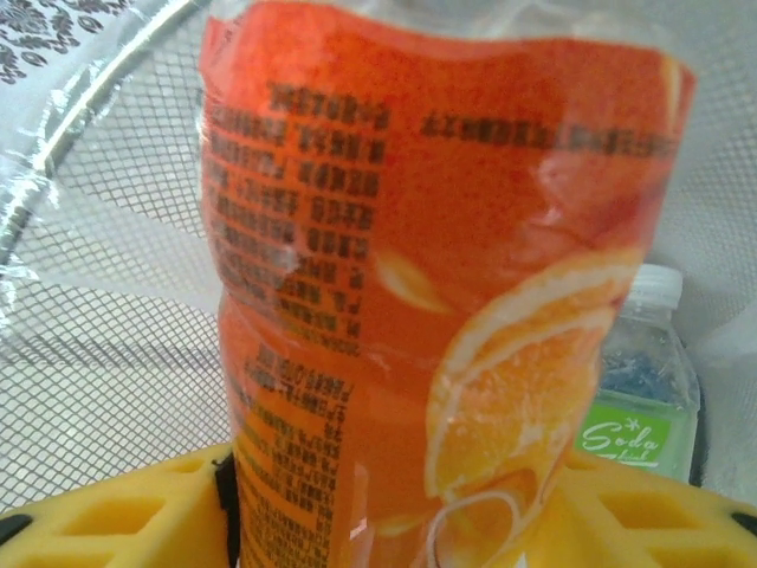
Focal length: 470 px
how far do my fingers have to go to hit the orange-label bottle, each way

0.5 centimetres to the right, 5.9 centimetres up, 2.2 centimetres back

